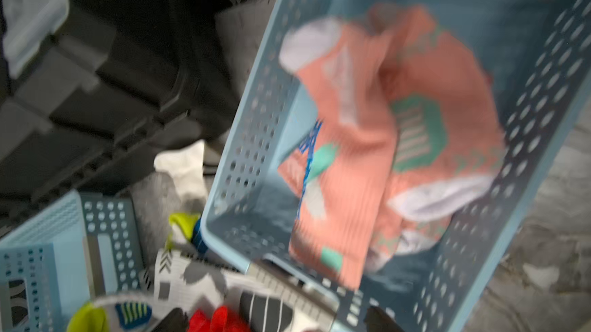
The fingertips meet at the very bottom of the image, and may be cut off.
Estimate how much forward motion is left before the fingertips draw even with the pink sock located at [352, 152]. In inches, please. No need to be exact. 5
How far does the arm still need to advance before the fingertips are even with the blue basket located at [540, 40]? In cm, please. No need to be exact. 15
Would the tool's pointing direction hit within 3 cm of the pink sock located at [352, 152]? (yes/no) no
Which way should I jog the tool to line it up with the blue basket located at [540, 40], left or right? right
